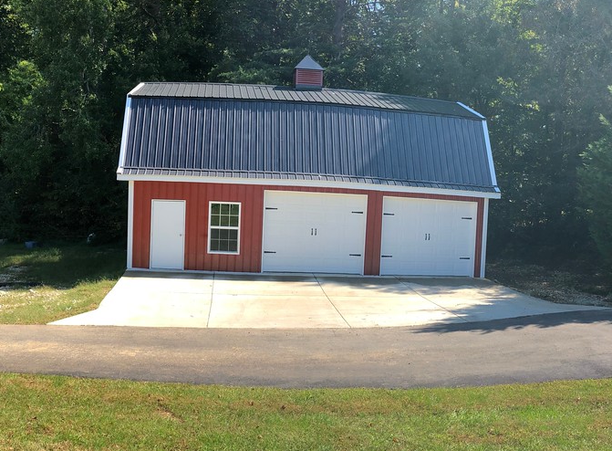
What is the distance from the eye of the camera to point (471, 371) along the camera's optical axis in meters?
8.14

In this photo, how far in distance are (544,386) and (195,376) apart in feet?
13.6

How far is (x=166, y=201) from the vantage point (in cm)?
1647

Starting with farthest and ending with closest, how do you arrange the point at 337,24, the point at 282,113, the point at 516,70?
1. the point at 337,24
2. the point at 516,70
3. the point at 282,113

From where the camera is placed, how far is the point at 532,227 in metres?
23.3

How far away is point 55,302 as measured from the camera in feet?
41.4

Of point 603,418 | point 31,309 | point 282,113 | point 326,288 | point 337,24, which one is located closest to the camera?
point 603,418

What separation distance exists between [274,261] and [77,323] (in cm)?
729

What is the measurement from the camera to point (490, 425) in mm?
6138

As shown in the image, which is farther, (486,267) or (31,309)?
(486,267)

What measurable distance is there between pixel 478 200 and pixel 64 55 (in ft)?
46.3

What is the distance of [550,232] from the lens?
22831mm

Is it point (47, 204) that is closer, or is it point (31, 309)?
point (31, 309)

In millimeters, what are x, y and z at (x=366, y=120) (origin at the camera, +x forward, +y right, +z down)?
(18379, 1767, -3109)

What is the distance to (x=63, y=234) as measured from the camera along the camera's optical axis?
25.5 m

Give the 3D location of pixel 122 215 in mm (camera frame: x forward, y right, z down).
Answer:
(23755, -7028, -407)

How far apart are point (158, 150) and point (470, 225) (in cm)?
907

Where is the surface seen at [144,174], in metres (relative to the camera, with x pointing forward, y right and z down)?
(16.20, -4.22, -1.33)

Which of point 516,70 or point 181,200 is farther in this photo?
point 516,70

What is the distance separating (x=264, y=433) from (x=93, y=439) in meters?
1.52

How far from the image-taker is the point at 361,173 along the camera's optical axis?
17307 mm

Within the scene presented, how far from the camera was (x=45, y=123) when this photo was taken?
21.3 meters

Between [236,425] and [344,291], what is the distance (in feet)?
29.3
